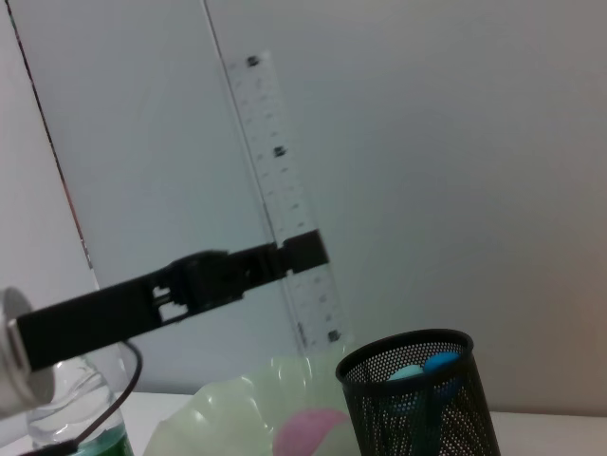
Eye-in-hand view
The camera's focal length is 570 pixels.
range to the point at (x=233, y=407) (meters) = 0.53
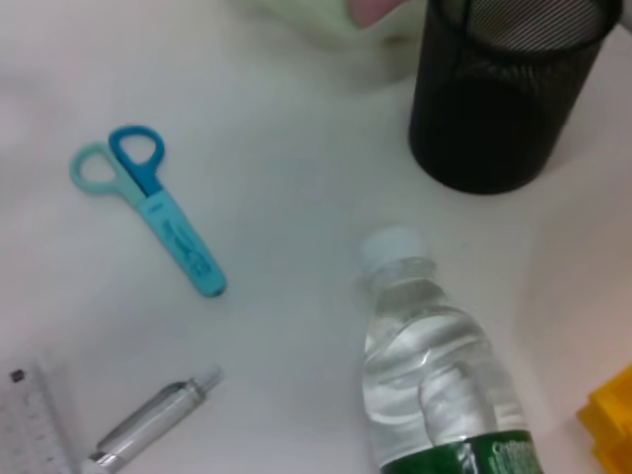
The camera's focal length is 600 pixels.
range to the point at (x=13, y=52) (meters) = 0.40
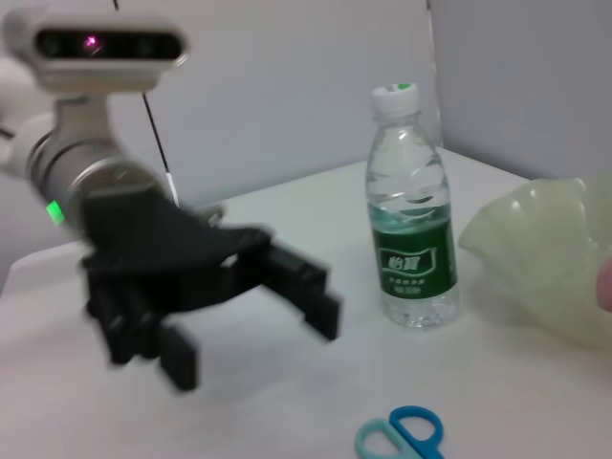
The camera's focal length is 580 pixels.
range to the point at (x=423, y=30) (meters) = 0.81
